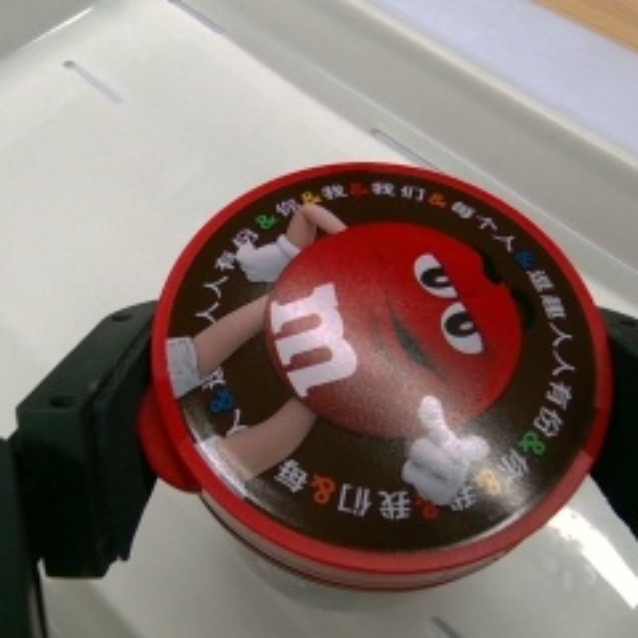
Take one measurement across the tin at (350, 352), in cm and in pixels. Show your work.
True size ≈ 6.7 cm
Edge pixels: (201, 232), (551, 513)
Size in pixels = √((551 − 201)² + (513 − 232)²) = 449 px
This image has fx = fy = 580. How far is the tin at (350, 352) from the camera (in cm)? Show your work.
Distance = focal length × true size / size in pixels = 580 × 6.7 / 449 = 8.7 cm
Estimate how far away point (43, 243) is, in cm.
19.4
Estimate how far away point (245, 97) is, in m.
0.22
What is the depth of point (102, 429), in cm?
7.2
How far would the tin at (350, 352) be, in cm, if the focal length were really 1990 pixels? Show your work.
Distance = focal length × true size / size in pixels = 1990 × 6.7 / 449 = 29.7 cm
